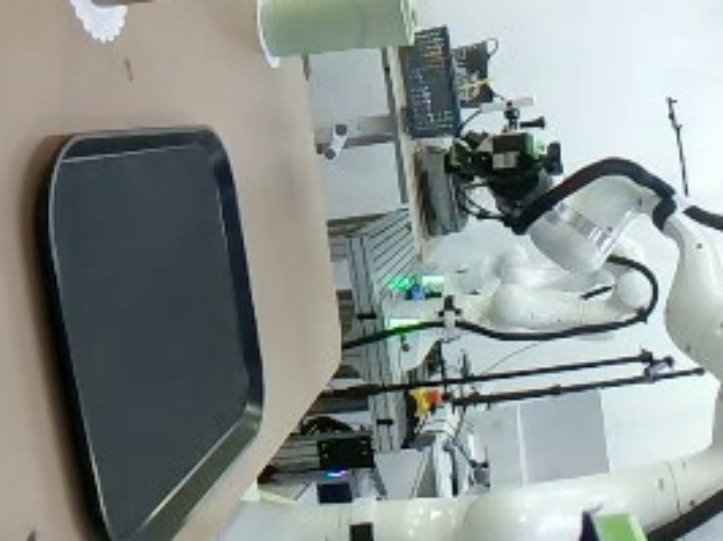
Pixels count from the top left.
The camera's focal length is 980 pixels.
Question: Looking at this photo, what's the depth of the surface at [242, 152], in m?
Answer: 0.941 metres

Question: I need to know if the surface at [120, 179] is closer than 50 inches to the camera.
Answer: Yes

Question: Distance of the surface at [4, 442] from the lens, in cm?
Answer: 46.0 centimetres

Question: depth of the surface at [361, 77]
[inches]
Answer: 119.7 inches

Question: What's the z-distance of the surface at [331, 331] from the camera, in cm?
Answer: 124.0 centimetres

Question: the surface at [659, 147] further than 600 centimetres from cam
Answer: No

